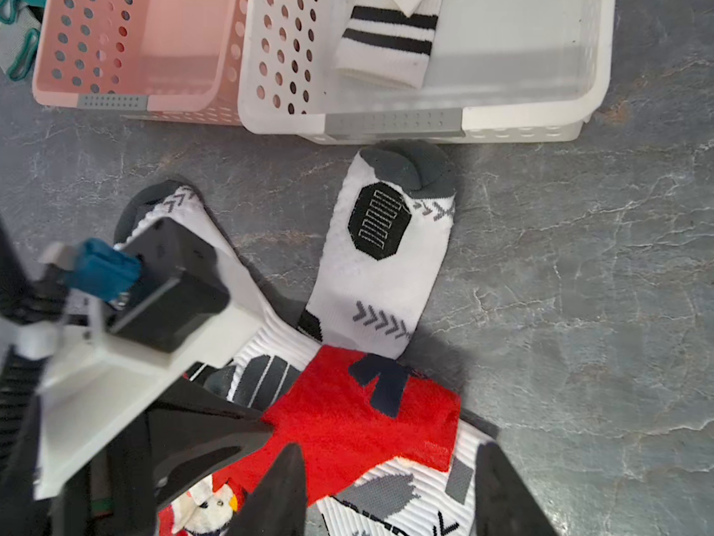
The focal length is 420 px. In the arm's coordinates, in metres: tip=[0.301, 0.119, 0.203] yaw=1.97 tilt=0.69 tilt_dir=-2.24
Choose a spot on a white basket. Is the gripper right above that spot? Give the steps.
White basket: pixel (522, 50)
Spot straight below the gripper: (496, 354)
Error right in the picture ≈ 0.023 m
Error up in the picture ≈ 0.186 m
Picture right, in the arm's axes = (cos(yaw), sin(yaw)) = (cos(1.97), sin(1.97)) = (-0.389, 0.921)
Picture up, in the arm's axes = (-sin(yaw), cos(yaw)) = (-0.921, -0.389)
Move = error right × picture right + error up × picture up = 0.023 × (-0.389, 0.921) + 0.186 × (-0.921, -0.389) = (-0.180, -0.051) m
Goal = tip + move = (0.301, 0.119) + (-0.180, -0.051) = (0.121, 0.068) m
Length of the move = √((-0.180)² + (-0.051)²) = 0.187 m
Lined up (within 0.02 m)? 0.187 ≥ 0.02, so no
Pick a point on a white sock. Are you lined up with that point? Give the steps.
White sock: pixel (393, 212)
Spot straight below the gripper: (496, 354)
Error right in the picture ≈ -0.068 m
Error up in the picture ≈ 0.088 m
Picture right, in the arm's axes = (cos(yaw), sin(yaw)) = (cos(1.97), sin(1.97)) = (-0.389, 0.921)
Picture up, in the arm's axes = (-sin(yaw), cos(yaw)) = (-0.921, -0.389)
Move = error right × picture right + error up × picture up = -0.068 × (-0.389, 0.921) + 0.088 × (-0.921, -0.389) = (-0.055, -0.097) m
Goal = tip + move = (0.301, 0.119) + (-0.055, -0.097) = (0.246, 0.022) m
Length of the move = √((-0.055)² + (-0.097)²) = 0.112 m
Lined up (within 0.02 m)? 0.112 ≥ 0.02, so no
